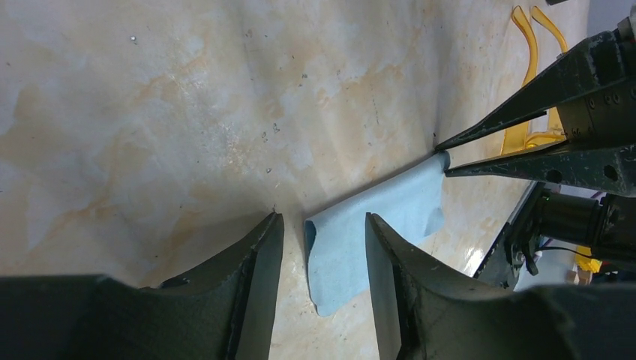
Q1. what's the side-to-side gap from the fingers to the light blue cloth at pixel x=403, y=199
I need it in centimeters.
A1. Right 5.4 cm

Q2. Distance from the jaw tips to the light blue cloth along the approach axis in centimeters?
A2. Approx. 5.0 cm

